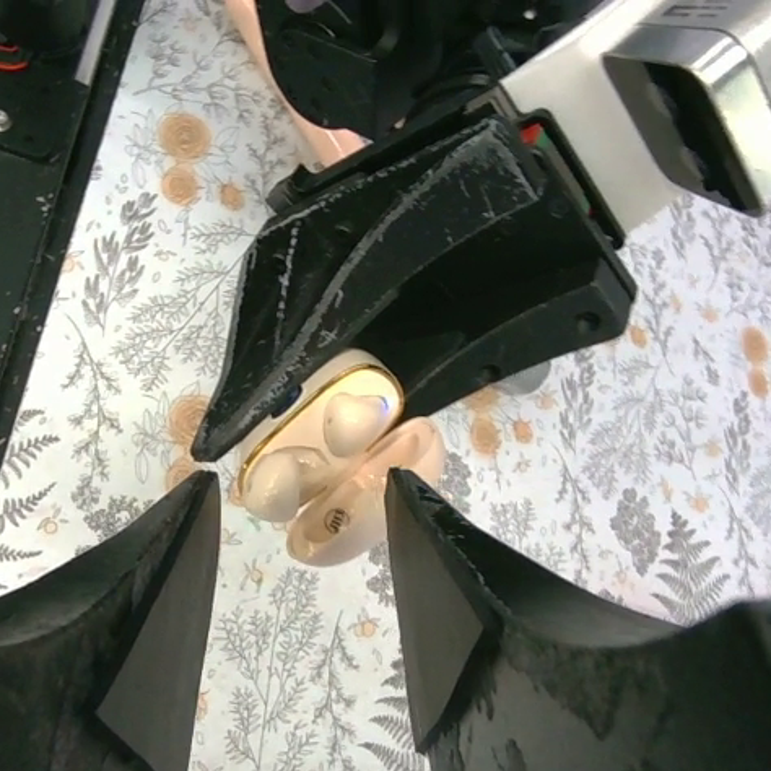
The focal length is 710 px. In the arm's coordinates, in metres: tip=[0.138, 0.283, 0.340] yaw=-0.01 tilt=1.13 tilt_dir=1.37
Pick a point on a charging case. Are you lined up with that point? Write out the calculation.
Charging case: pixel (335, 527)
Spot straight below the gripper: (247, 498)
Error right in the image ≈ 0.023 m
Error up in the image ≈ -0.007 m
Image right, in the arm's axes = (cos(yaw), sin(yaw)) = (cos(-0.01), sin(-0.01)) = (1.000, -0.010)
Image up, in the arm's axes = (-sin(yaw), cos(yaw)) = (0.010, 1.000)
Move = error right × image right + error up × image up = 0.023 × (1.000, -0.010) + (-0.007) × (0.010, 1.000) = (0.023, -0.007) m
New position = tip + move = (0.138, 0.283) + (0.023, -0.007) = (0.161, 0.276) m
Length of the move = √(0.023² + (-0.007)²) = 0.024 m
Lined up (within 0.02 m)? 0.024 ≥ 0.02, so no
